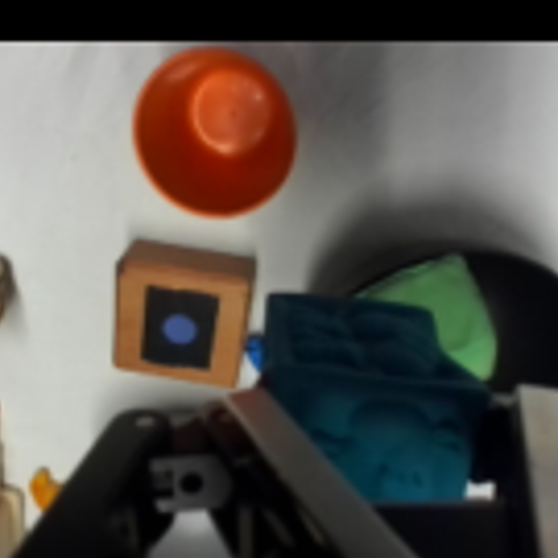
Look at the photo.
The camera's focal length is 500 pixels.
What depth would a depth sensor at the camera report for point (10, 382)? 40.1 centimetres
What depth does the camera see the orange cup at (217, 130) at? 31.3 centimetres
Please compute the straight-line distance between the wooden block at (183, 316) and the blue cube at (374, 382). 22.5 centimetres
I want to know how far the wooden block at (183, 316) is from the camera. 32.8 centimetres
